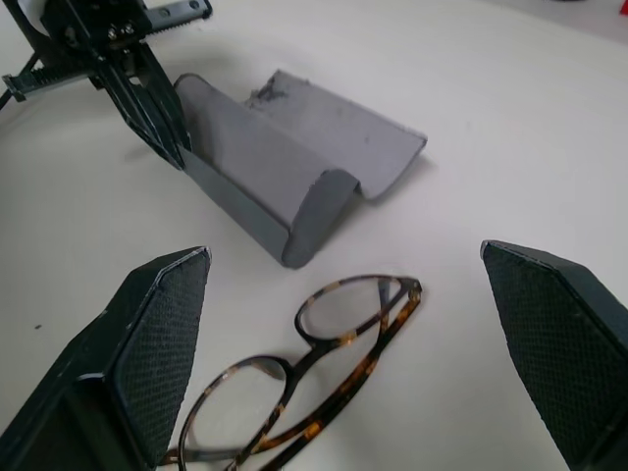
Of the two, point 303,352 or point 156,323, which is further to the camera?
point 303,352

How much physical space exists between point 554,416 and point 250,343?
5.19 inches

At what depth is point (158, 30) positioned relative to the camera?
232 millimetres

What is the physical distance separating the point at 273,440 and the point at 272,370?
0.028 meters

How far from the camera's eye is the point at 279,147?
0.695 ft

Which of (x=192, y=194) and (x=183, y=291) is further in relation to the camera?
(x=192, y=194)

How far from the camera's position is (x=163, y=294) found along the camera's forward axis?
0.072 meters

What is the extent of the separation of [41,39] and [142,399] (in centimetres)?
25.8

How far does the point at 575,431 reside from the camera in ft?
0.217

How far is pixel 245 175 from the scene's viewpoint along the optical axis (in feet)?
0.704

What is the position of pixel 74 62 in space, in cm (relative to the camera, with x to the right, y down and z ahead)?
(-13.8, -10.1, 22.3)

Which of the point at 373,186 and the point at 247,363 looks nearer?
the point at 247,363

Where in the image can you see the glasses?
(314,372)

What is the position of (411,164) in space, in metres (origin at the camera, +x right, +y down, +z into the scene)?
(0.064, -0.044, 0.239)

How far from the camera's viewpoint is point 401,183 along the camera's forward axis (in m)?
0.241

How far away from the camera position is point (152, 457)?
0.065 meters

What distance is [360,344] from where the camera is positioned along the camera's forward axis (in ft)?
0.576

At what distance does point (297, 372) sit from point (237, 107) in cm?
16.4
